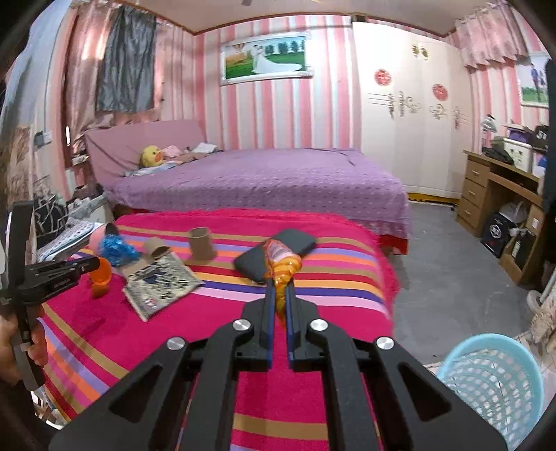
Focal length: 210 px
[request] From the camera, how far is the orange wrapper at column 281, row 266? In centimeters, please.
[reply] Around 11.6 cm.
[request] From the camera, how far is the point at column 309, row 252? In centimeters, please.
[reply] Around 38.8 cm.
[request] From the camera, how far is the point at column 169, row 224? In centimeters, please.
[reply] Around 50.8 cm.
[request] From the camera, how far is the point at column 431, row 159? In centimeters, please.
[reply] Around 192.9 cm.
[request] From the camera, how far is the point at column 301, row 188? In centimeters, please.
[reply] Around 101.6 cm.
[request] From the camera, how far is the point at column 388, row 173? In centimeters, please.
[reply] Around 111.2 cm.
